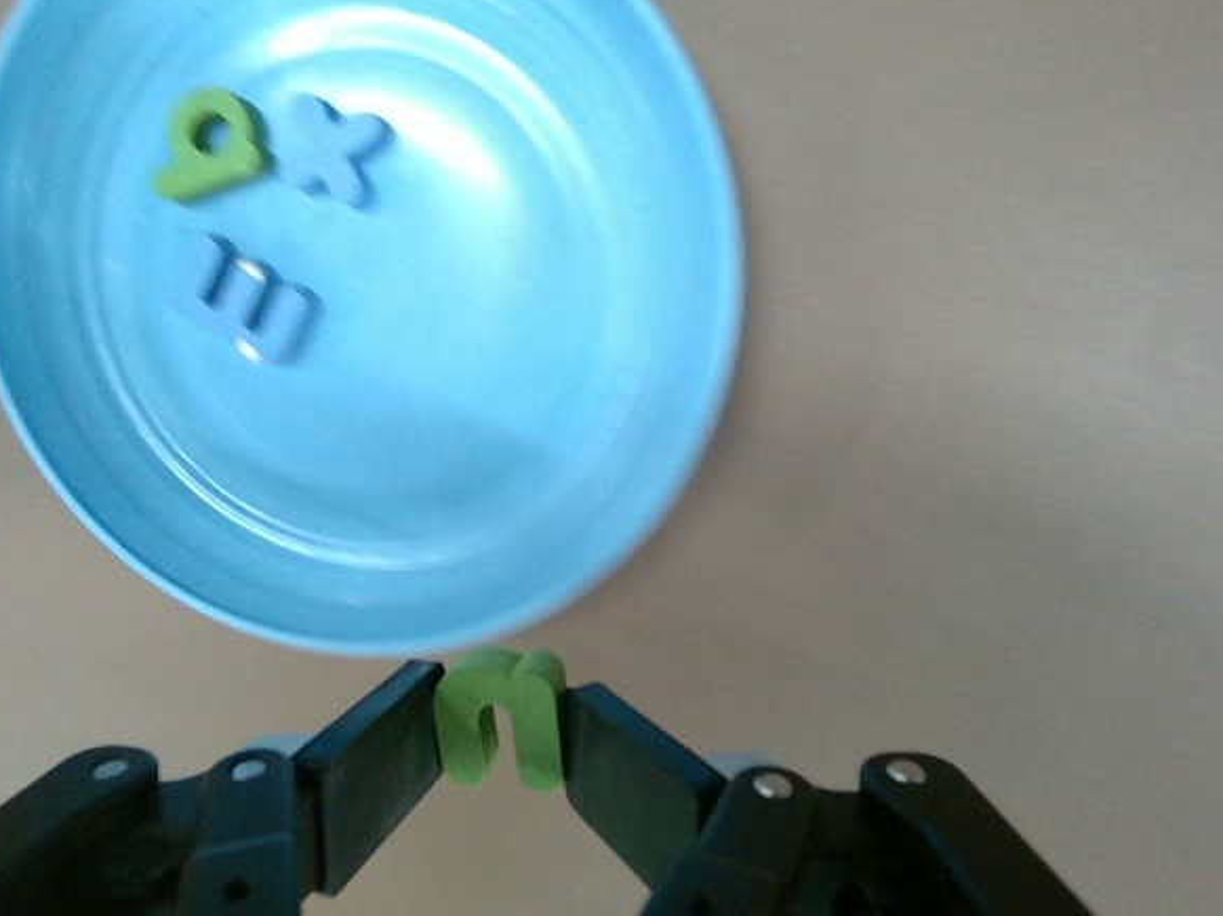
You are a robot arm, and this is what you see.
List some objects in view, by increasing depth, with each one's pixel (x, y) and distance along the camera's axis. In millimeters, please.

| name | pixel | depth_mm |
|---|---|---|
| blue letter x | [325, 150] | 208 |
| blue letter m | [238, 297] | 220 |

